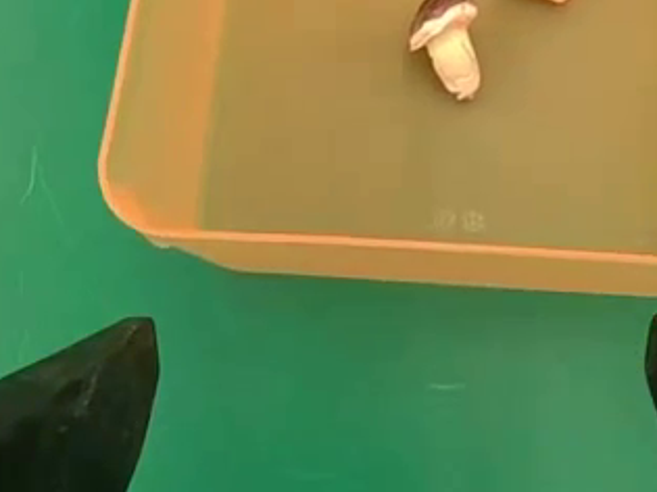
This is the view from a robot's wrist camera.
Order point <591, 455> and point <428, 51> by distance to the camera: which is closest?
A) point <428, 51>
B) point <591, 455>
B) point <591, 455>

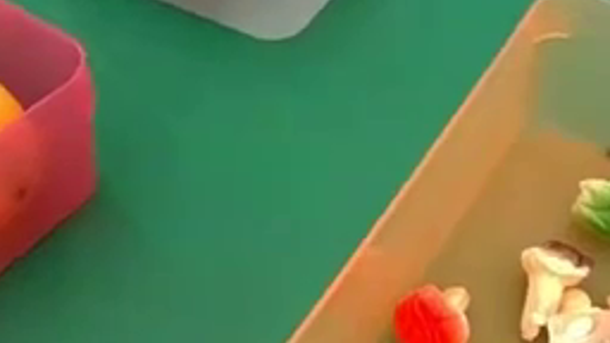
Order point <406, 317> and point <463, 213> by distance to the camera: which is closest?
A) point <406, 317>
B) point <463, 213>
A) point <406, 317>

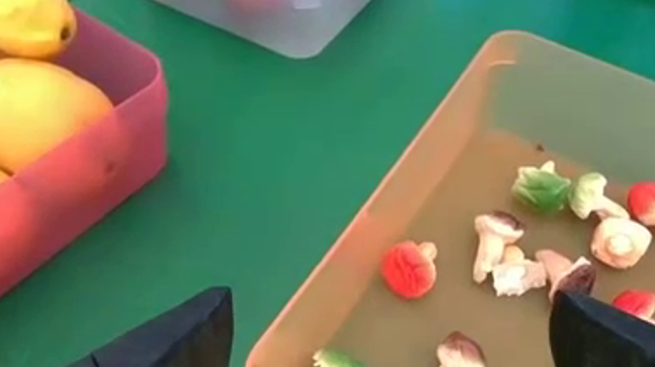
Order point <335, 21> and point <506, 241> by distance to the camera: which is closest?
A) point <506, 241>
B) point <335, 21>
A) point <506, 241>

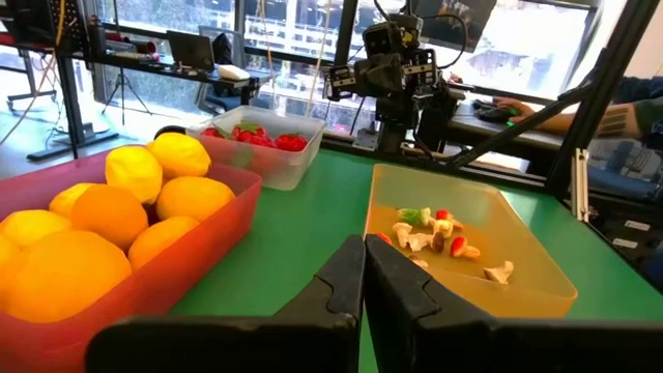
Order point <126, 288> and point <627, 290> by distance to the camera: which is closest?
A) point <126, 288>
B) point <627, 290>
A) point <126, 288>

